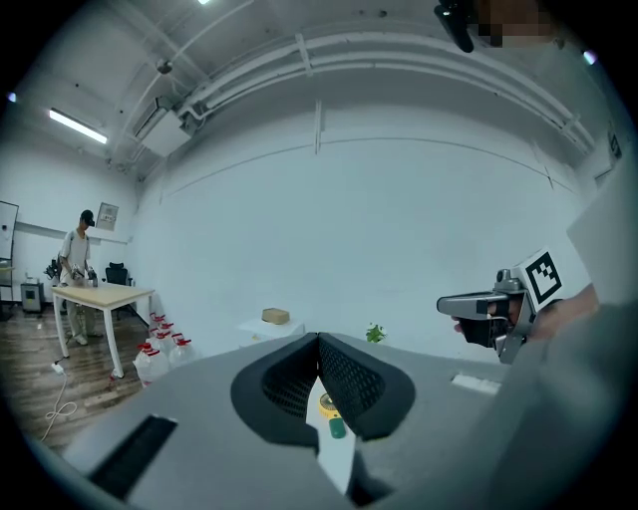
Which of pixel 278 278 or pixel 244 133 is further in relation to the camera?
pixel 244 133

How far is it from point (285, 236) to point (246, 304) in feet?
1.943

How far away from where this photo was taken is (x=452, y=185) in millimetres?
773

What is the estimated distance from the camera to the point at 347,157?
3.220ft

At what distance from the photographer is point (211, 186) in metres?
1.327

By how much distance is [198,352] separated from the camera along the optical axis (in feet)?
3.747

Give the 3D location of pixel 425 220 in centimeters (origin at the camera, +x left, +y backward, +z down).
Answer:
(-66.1, -80.8, -21.6)

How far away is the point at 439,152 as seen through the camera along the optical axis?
0.811 m

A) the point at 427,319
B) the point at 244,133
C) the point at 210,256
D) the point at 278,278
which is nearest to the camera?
the point at 427,319

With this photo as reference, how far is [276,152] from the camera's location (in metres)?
1.151

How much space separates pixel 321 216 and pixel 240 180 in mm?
886

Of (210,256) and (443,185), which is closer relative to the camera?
(443,185)

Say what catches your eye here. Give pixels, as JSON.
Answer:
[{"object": "fan", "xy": [328, 406]}]

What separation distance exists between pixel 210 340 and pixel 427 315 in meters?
1.735

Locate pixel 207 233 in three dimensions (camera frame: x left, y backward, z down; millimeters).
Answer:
(1058, -1248, -210)

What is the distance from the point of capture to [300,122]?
46.15 inches

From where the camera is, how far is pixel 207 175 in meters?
1.383

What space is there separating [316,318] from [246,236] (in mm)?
804
